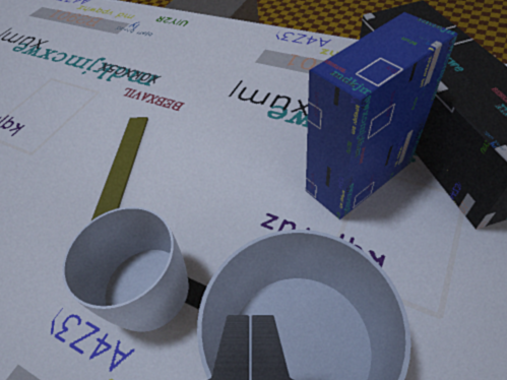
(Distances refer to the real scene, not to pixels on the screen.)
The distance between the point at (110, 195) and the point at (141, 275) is 92 millimetres.
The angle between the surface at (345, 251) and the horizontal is 85°.
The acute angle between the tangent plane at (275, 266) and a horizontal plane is 75°.
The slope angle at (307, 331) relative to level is 0°.
